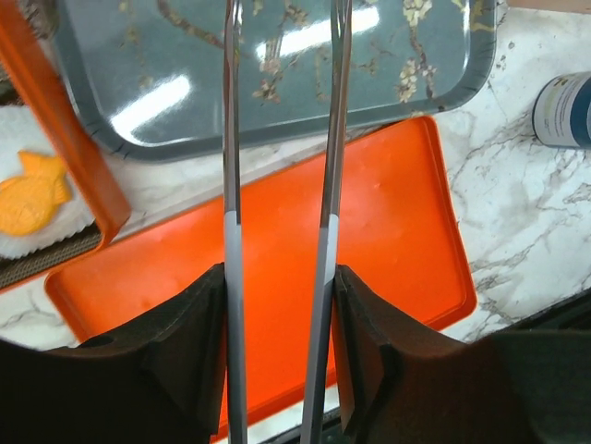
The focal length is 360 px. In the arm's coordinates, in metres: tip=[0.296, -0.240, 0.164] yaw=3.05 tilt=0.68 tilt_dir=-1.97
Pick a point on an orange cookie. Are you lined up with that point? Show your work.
Orange cookie: at (31, 196)
Spot straight below the gripper: (246, 209)
Offset right in the image ~ -0.140 m
Offset up in the image ~ 0.019 m
Image right, in the arm's axes = (cos(yaw), sin(yaw)) = (cos(3.05), sin(3.05)) = (-0.996, 0.091)
Image up, in the arm's axes = (-sin(yaw), cos(yaw)) = (-0.091, -0.996)
Move = offset right * image right + offset up * image up = -0.140 * (-0.996, 0.091) + 0.019 * (-0.091, -0.996) = (0.138, -0.032) m
New position = tip + move = (0.296, -0.240) + (0.138, -0.032) = (0.434, -0.272) m
Length of the move = sqrt(0.138**2 + (-0.032)**2) = 0.142 m
Lined up (within 0.02 m)? 0.142 >= 0.02, so no
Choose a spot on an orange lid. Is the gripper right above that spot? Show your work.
Orange lid: at (399, 236)
Spot straight below the gripper: (246, 209)
Offset right in the image ~ 0.134 m
Offset up in the image ~ -0.030 m
Image right, in the arm's axes = (cos(yaw), sin(yaw)) = (cos(3.05), sin(3.05)) = (-0.996, 0.091)
Image up, in the arm's axes = (-sin(yaw), cos(yaw)) = (-0.091, -0.996)
Move = offset right * image right + offset up * image up = 0.134 * (-0.996, 0.091) + (-0.030) * (-0.091, -0.996) = (-0.131, 0.042) m
New position = tip + move = (0.296, -0.240) + (-0.131, 0.042) = (0.165, -0.198) m
Length of the move = sqrt((-0.131)**2 + 0.042**2) = 0.138 m
Lined up (within 0.02 m)? 0.138 >= 0.02, so no
